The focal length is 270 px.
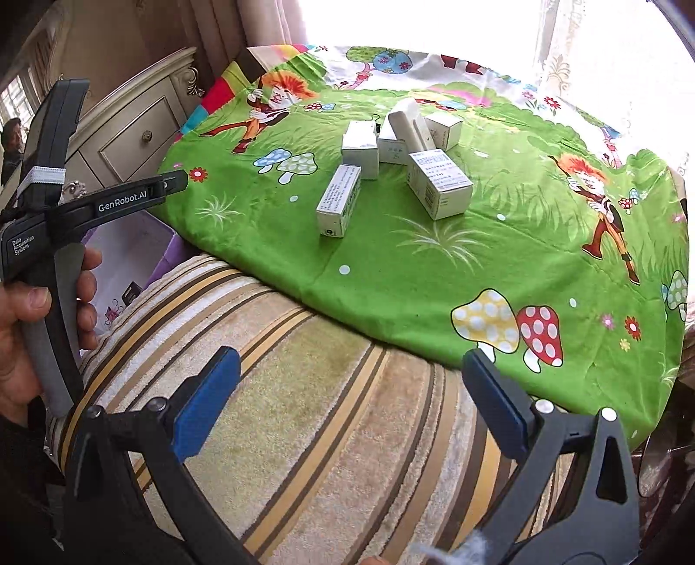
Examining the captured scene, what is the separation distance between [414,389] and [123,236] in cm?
60.3

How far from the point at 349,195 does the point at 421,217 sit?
7.7 centimetres

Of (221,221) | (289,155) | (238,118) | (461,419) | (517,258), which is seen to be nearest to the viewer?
(461,419)

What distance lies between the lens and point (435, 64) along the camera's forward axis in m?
0.471

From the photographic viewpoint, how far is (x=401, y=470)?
0.103 metres

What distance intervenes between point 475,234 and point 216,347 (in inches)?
9.72

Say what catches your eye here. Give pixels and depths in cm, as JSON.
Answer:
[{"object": "green cartoon cloth", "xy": [435, 244], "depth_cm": 24.3}, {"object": "purple box", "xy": [130, 248], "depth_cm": 43.4}, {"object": "striped towel", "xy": [304, 383], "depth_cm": 14.5}]

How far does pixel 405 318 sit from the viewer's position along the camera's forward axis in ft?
0.664

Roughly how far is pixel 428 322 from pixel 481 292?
58mm

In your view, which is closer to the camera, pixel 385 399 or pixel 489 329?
pixel 385 399

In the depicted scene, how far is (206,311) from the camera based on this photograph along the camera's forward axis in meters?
0.176

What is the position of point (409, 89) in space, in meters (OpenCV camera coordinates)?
(0.123, -0.384, 0.468)

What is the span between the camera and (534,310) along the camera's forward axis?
0.196 metres

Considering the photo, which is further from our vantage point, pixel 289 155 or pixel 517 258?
pixel 289 155

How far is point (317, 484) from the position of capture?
95mm

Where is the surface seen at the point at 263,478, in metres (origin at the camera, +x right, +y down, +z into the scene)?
(-0.042, 0.099, 0.093)

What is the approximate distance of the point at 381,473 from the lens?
0.102 metres

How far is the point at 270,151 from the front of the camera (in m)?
0.356
